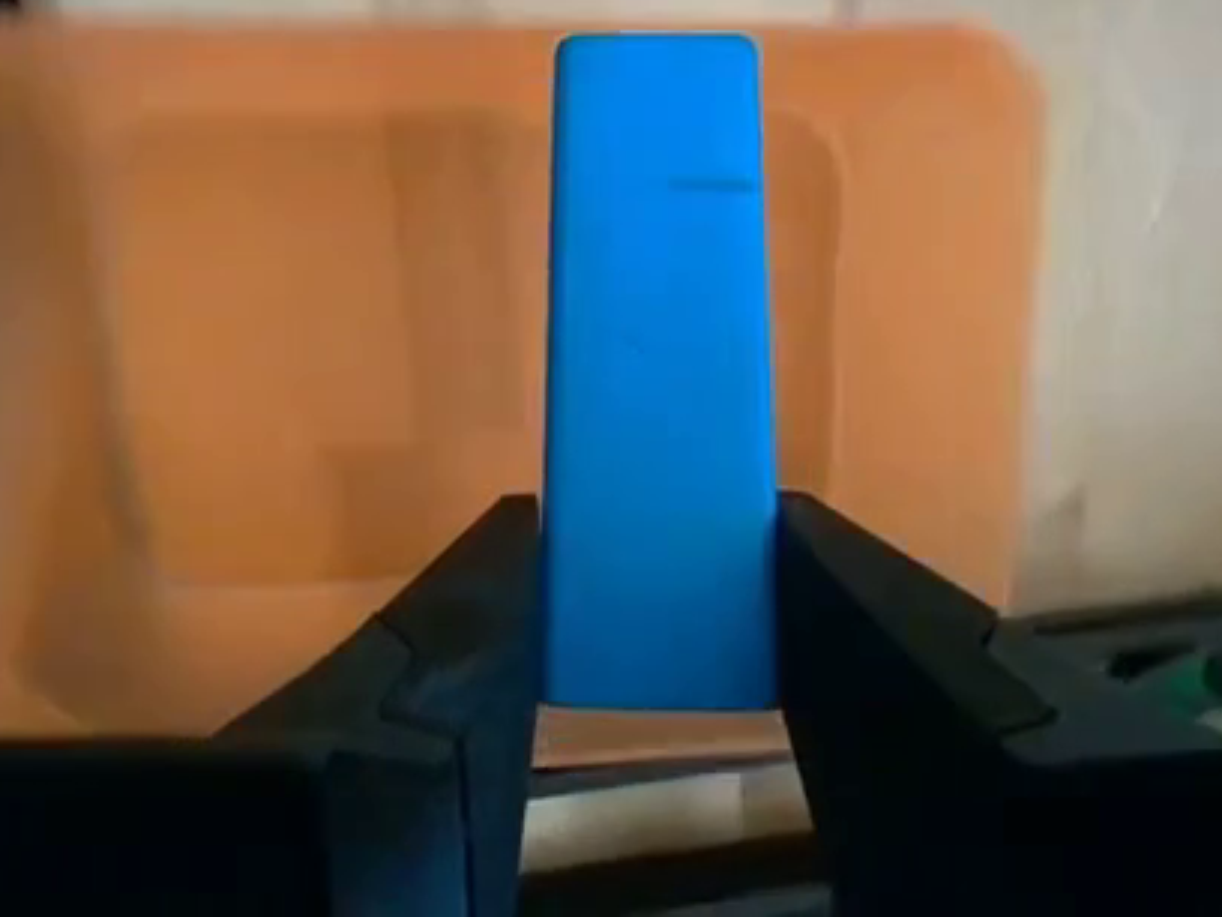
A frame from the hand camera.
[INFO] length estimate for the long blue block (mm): 74
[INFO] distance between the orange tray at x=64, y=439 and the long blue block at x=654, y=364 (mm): 153
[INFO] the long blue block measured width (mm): 23
